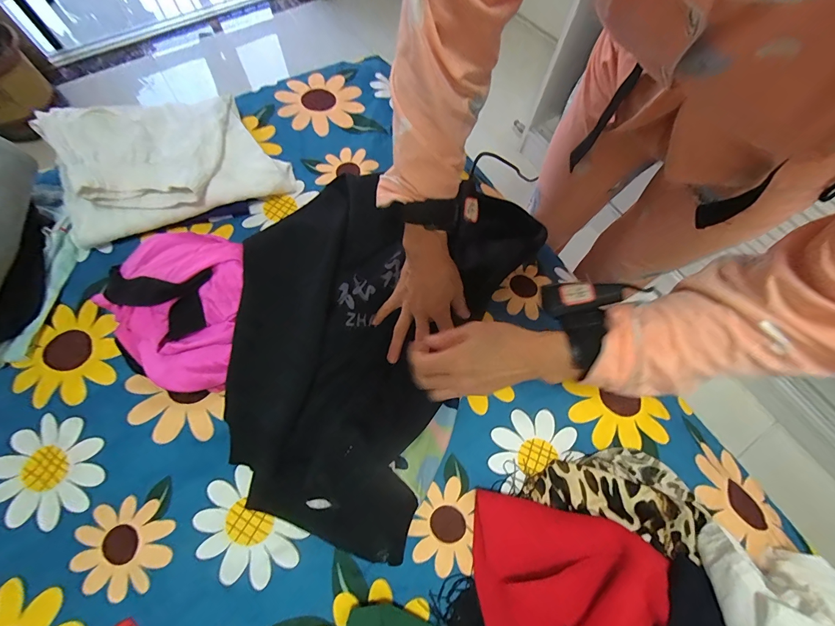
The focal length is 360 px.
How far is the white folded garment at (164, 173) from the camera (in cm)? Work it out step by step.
Edge pixels: (70, 231), (292, 169)
Real size ≈ 36.1 cm
Size in pixels = √((292 − 70)² + (231 − 169)²) = 230 px
Distance from the camera = focal length × real size / size in pixels = 360 × 36.1 / 230 = 56.5 cm
